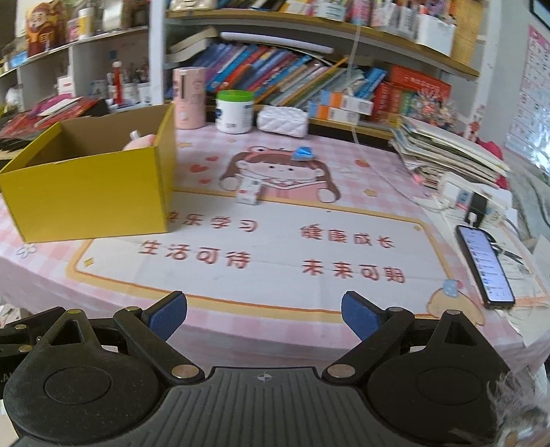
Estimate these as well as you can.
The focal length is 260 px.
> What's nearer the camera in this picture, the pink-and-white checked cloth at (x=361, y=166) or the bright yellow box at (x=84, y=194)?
The bright yellow box.
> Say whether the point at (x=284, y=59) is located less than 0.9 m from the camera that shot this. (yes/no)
Yes.
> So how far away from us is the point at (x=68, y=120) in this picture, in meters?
0.35 m.
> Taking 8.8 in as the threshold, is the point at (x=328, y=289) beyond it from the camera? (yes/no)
Yes.
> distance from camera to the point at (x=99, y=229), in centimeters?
29 cm.
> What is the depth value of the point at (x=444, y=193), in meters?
0.46 m.
